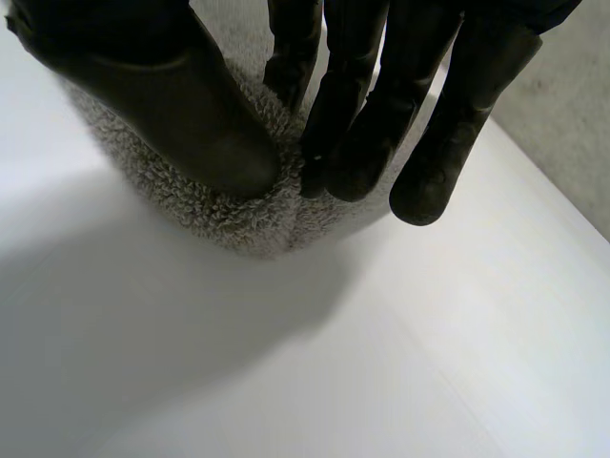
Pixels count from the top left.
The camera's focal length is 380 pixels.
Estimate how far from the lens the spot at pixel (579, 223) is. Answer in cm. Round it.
Its depth is about 52 cm.

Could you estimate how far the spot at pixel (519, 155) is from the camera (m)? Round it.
About 0.56 m.

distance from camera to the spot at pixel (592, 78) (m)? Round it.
About 0.52 m from the camera.

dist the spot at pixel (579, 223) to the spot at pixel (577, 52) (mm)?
roughly 242 mm

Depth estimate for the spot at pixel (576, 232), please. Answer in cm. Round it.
I'd estimate 48 cm.

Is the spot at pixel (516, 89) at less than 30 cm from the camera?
No.

